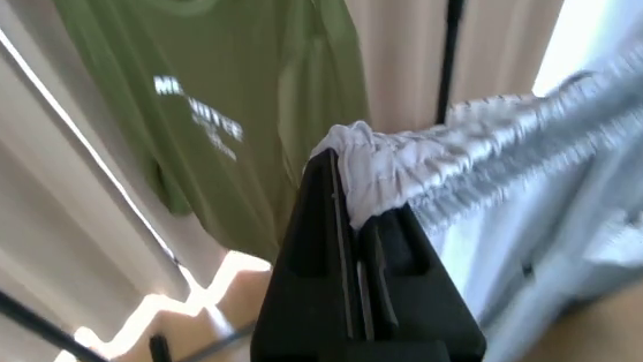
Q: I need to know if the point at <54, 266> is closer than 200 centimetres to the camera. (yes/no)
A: Yes
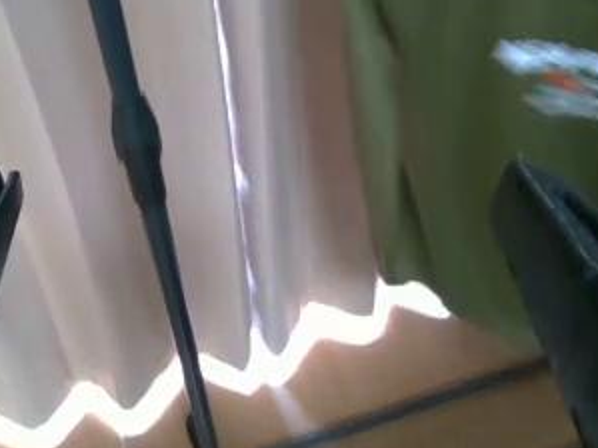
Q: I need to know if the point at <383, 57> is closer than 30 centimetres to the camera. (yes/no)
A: No
